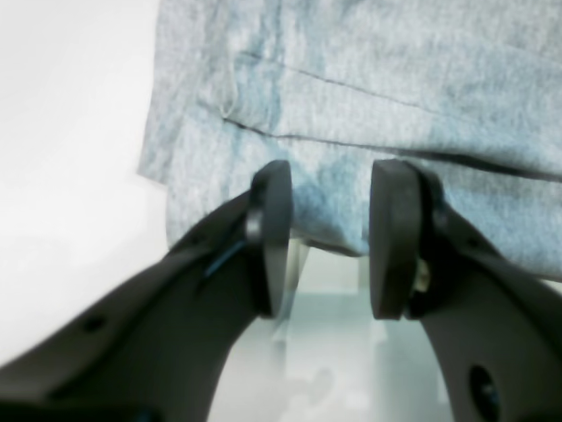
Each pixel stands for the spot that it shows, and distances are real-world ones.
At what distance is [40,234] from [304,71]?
0.359ft

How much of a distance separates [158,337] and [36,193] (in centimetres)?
10.0

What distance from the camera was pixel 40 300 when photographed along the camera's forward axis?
143 millimetres

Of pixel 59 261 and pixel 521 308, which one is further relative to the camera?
pixel 59 261

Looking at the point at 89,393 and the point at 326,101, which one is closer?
the point at 89,393

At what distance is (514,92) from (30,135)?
19.3cm

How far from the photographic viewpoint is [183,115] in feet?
0.452

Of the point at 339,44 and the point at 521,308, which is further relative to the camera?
the point at 339,44

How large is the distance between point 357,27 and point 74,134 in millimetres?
112

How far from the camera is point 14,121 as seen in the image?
0.141 meters

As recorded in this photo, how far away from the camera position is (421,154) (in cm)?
14.9

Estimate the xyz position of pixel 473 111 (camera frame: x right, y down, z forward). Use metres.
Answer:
(0.085, -0.044, 0.150)

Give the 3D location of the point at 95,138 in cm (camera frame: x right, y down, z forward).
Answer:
(-6.4, -2.6, 14.2)

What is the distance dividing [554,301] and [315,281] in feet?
0.324

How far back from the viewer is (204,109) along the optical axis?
137mm

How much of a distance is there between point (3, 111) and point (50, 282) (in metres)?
0.060

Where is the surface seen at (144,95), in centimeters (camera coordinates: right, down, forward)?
(-4.8, -4.2, 14.3)

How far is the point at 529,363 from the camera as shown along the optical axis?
0.055m

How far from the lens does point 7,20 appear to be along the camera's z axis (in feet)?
0.457

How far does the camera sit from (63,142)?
142 mm

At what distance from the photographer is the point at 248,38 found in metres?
0.128
